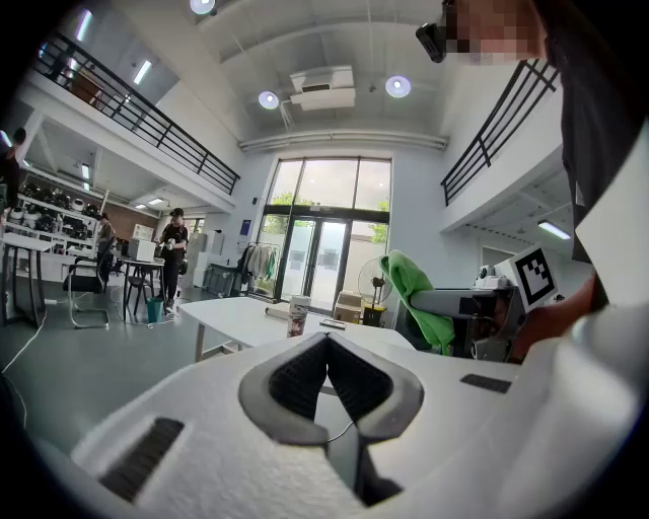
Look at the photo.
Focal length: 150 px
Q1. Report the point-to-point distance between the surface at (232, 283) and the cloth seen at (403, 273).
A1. They're about 399 centimeters apart.

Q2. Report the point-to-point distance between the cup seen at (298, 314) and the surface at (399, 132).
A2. They're about 479 centimeters apart.

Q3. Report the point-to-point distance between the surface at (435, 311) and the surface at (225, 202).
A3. They're about 501 centimeters apart.

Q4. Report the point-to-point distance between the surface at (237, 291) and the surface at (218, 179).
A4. They're about 325 centimeters apart.

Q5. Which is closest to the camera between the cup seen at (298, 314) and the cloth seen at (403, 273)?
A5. That would be the cloth.

